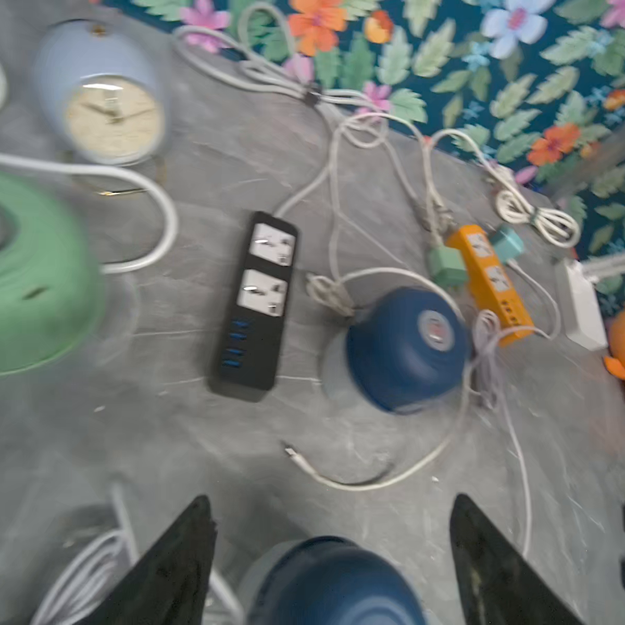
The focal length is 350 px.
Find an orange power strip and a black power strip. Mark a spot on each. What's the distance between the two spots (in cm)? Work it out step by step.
Orange power strip: at (492, 289), depth ≈ 45.2 cm
Black power strip: at (249, 346), depth ≈ 26.8 cm
Gap in the image plane ≈ 27.3 cm
Depth gap = 45.2 - 26.8 = 18.4 cm
Straight-line distance = √(gap in the image plane² + depth gap²) = √(27.3² + 18.4²) = 32.9 cm
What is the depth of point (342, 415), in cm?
31.5
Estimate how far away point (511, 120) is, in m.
0.591
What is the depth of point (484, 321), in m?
0.446
